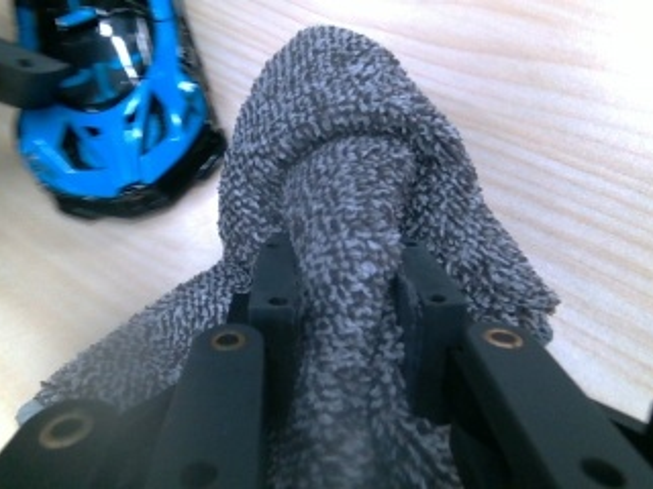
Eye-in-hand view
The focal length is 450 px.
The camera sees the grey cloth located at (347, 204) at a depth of 91 mm.
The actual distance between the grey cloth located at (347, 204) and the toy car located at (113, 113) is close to 100 mm.
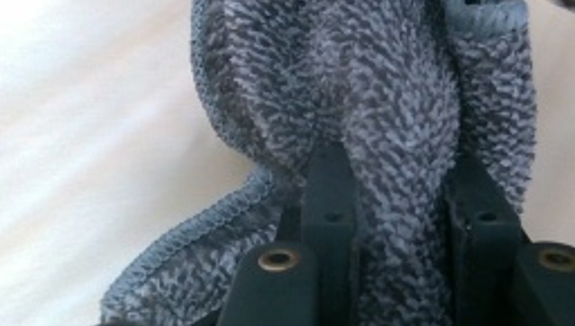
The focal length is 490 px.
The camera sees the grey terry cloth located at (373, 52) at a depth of 86 mm.
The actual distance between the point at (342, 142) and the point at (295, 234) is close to 21 mm.
